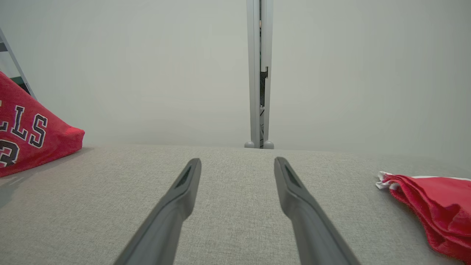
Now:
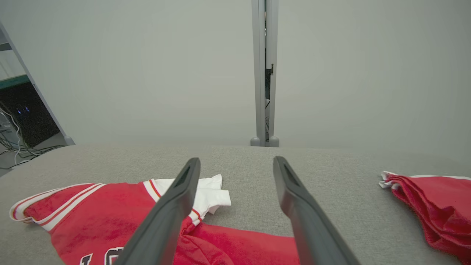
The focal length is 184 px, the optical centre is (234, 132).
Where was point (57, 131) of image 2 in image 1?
hidden
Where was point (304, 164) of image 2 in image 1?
[297, 165]
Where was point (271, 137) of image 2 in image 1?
[266, 142]
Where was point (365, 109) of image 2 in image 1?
[361, 113]
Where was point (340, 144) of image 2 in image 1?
[336, 150]
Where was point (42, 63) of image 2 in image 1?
[35, 62]
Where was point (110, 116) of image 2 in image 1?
[102, 118]
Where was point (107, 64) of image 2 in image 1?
[100, 64]
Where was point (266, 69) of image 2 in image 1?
[261, 72]
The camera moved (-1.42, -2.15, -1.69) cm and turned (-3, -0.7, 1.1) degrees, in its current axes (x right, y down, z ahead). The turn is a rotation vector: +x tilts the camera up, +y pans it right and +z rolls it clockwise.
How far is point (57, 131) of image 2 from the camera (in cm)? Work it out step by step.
In image 1: hidden, so can't triangulate
Depth ≈ 166.0 cm
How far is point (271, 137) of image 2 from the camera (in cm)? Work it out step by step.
In image 1: (266, 142)
Lens distortion: small
Without the rotation = (266, 142) rotated by (3, 0.7, -1.1) degrees = (268, 132)
Disparity in y = 132 - 137 = -5 px, too small to triangulate
Depth ≈ 71.3 cm
